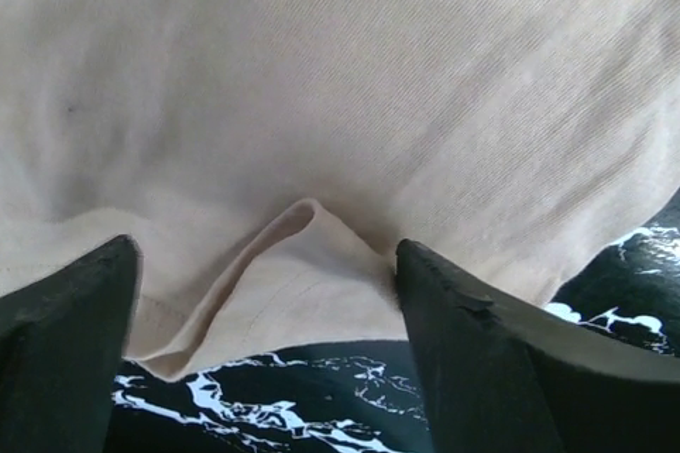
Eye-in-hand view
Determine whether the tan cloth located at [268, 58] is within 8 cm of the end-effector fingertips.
yes

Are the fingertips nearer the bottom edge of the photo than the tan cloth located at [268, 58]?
yes

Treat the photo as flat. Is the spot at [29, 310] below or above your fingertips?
below

